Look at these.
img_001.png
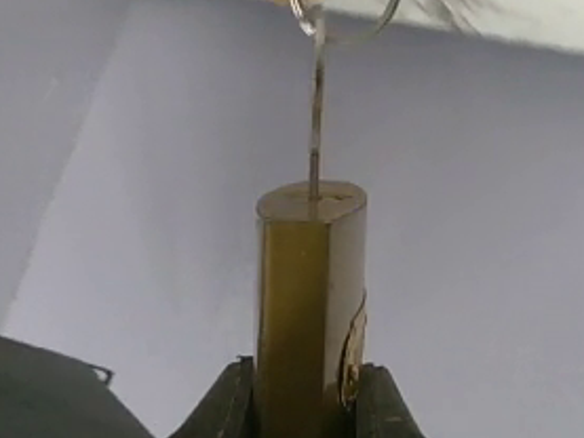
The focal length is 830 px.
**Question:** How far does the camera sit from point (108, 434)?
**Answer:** 13.5 in

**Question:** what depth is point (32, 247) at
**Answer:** 29.8 in

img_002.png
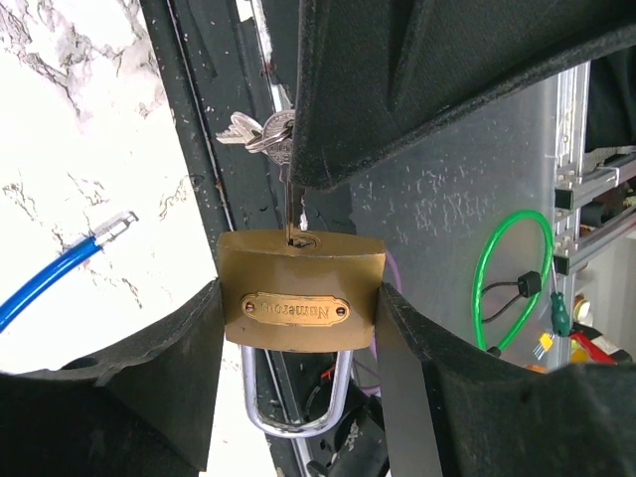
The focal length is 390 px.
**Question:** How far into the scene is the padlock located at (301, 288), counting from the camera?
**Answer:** 5.2 in

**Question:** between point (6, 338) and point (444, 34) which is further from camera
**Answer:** point (6, 338)

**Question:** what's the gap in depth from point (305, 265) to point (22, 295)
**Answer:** 5.3 in

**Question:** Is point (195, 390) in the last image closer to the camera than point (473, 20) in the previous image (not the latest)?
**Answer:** yes

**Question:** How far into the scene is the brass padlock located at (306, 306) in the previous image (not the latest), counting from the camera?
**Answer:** 4.3 in

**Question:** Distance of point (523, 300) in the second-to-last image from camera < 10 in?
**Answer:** no

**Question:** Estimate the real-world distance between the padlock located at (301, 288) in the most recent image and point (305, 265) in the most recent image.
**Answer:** 0.4 in

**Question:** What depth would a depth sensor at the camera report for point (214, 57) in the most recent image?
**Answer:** 11.9 in

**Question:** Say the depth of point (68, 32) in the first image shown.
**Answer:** 29.1 in

